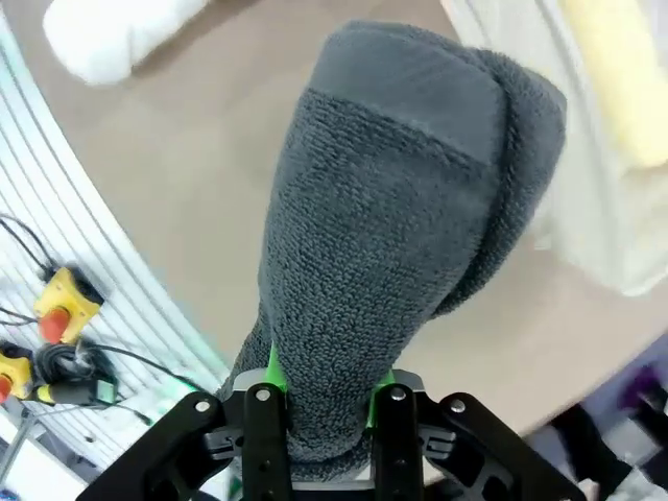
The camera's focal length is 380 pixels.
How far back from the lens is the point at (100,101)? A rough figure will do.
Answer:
25 cm
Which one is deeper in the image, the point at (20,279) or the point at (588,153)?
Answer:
The point at (20,279)
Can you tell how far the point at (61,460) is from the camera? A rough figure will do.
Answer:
54 cm
